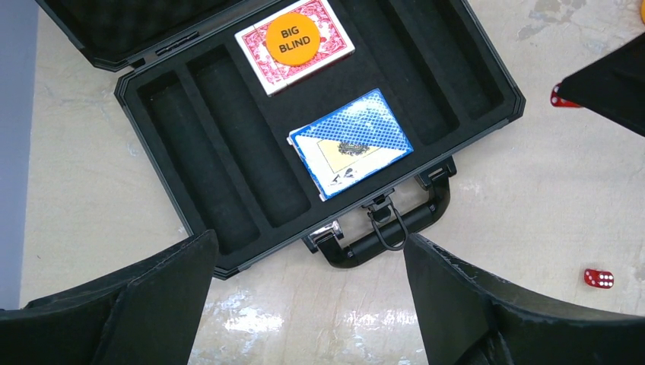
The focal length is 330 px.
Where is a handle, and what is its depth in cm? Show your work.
Pixel: (388, 236)
Opposite edges: (329, 262), (449, 187)
Size in the image = sqrt((449 - 329)**2 + (262 - 187)**2) = 142 px
Physical size ~ 13.8 cm
Depth = focal length * physical size / size in the image = 330 * 13.8 / 142 = 32.1 cm
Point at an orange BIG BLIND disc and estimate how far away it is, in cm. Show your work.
Pixel: (292, 32)
Opposite edges: (266, 39), (319, 39)
Size in the image = 319 - 266 = 53 px
Physical size ~ 4.8 cm
Depth = focal length * physical size / size in the image = 330 * 4.8 / 53 = 29.9 cm
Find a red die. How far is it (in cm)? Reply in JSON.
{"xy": [598, 279], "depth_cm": 33.7}
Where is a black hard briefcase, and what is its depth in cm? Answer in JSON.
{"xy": [211, 125], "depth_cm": 29.7}
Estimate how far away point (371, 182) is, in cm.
29.6
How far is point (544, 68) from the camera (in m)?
0.365
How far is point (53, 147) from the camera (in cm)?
34.9
